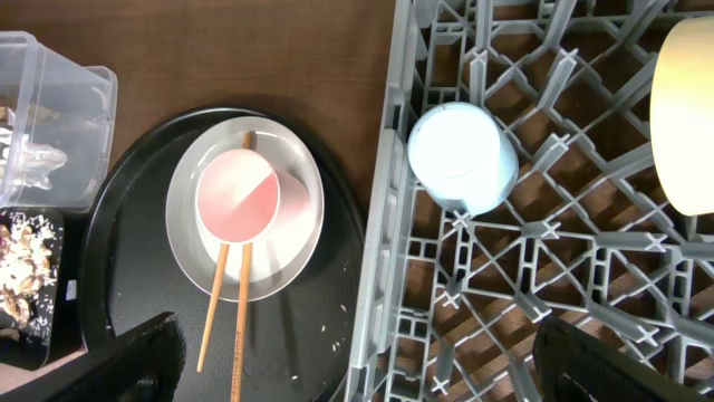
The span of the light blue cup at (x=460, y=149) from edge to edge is 5.7 centimeters.
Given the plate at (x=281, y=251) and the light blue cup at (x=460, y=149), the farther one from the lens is the plate.
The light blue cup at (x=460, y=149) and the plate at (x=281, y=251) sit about 21.6 centimeters from each other.
